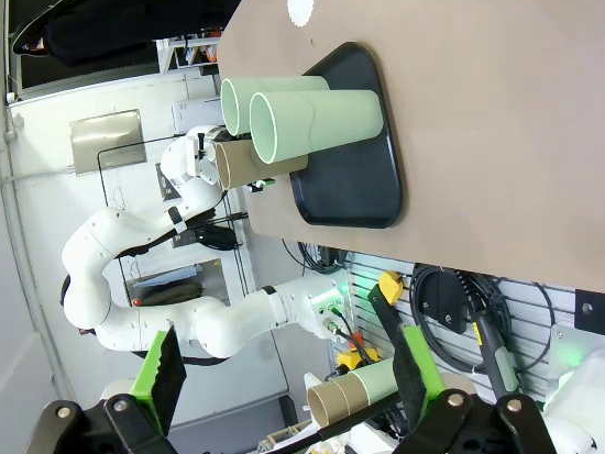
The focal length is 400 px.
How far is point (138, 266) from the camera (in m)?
4.102
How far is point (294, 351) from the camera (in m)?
4.105
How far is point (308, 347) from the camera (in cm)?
366.7
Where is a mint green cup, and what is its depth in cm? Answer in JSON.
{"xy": [293, 122], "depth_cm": 43.8}
